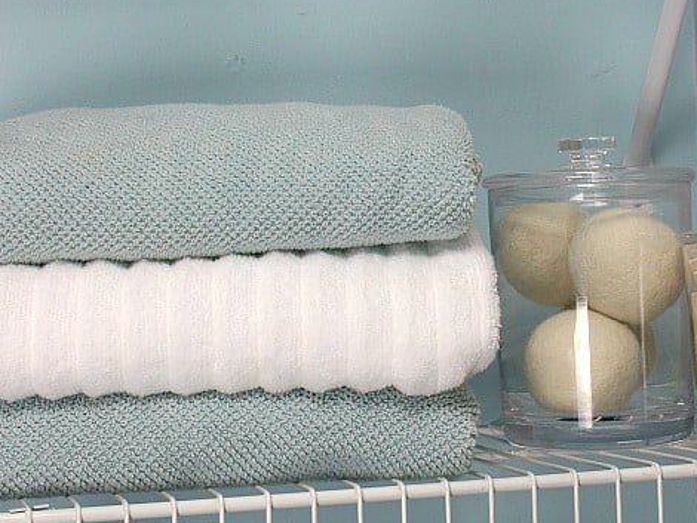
Q1. Give the depth of the wool dryer ball at column 626, row 264 relative to the camera. In feet, please.
A1. 4.3

Q2. Give the depth of the clear jar with lid at column 592, row 301 relative to the camera. In feet, please.
A2. 4.3

Q3. Estimate the wool dryer ball at column 626, row 264's real width, not how big it looks in the image. In feet, please.
A3. 0.2

Q4. How long is the clear jar with lid at column 592, row 301 in reality? In feet, please.
A4. 0.6

Q5. Width across the clear jar with lid at column 592, row 301, please. In feet, please.
A5. 0.4

Q6. how far the wool dryer ball at column 626, row 264 from the clear jar with lid at column 592, row 301
In feet, please.
A6. 0.1

